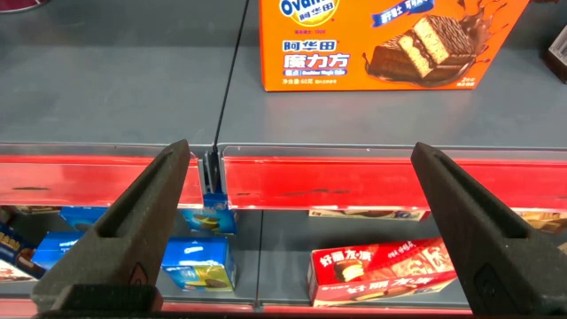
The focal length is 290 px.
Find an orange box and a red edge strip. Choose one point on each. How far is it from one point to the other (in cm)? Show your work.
Orange box: at (381, 44), depth ≈ 21.1 cm
Red edge strip: at (355, 181), depth ≈ 20.5 cm
Difference in the image plane ≈ 10.1 cm
Depth difference = 21.1 − 20.5 = 0.6 cm
Distance = √(difference in the image plane² + depth difference²) = √(10.1² + 0.6²) = 10.1 cm
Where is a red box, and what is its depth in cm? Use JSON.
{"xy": [389, 271], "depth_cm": 42.7}
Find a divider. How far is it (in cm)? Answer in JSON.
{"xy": [213, 168], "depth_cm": 21.1}
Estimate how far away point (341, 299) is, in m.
0.462
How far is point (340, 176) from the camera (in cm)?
20.4
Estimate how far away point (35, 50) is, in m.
0.285
